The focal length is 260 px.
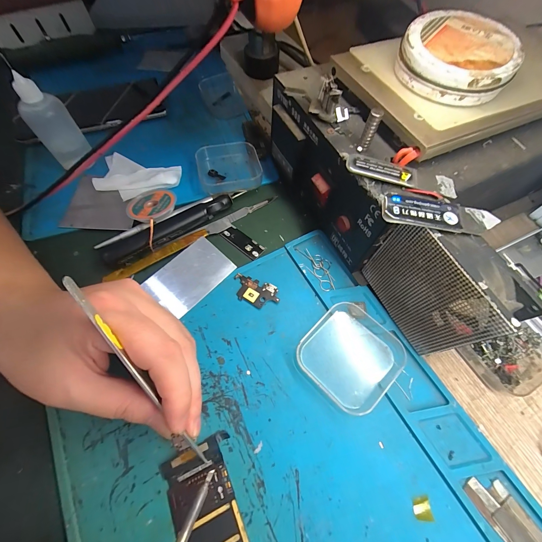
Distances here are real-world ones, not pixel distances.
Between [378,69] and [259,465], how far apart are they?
285 mm

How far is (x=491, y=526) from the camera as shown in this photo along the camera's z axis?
0.511 feet

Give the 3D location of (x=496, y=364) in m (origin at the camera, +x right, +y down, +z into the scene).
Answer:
(0.167, 0.070, 0.194)

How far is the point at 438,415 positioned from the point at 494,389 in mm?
55

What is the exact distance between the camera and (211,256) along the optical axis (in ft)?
0.76

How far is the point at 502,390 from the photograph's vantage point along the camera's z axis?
195 mm

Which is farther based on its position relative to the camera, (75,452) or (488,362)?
(488,362)

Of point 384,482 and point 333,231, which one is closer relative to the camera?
point 384,482

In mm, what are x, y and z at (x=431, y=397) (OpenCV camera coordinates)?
(115, 91, 188)

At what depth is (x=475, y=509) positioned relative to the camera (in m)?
0.16

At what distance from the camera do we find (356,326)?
20.6cm

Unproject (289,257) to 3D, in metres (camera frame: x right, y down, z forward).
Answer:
(0.017, -0.013, 0.238)

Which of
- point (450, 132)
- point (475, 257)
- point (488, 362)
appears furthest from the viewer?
point (488, 362)

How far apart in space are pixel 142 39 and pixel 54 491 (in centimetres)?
54.8

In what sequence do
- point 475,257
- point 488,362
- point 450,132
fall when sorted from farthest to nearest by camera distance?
point 488,362 > point 450,132 > point 475,257

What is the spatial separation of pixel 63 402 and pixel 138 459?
2.46 inches

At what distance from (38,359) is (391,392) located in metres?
0.22

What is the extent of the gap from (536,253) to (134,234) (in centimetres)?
37.5

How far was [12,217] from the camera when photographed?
0.24m

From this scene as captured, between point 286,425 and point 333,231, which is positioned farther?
point 333,231

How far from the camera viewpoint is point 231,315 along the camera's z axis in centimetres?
21.3

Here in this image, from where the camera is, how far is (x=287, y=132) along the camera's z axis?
223 mm

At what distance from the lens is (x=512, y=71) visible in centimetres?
15.9
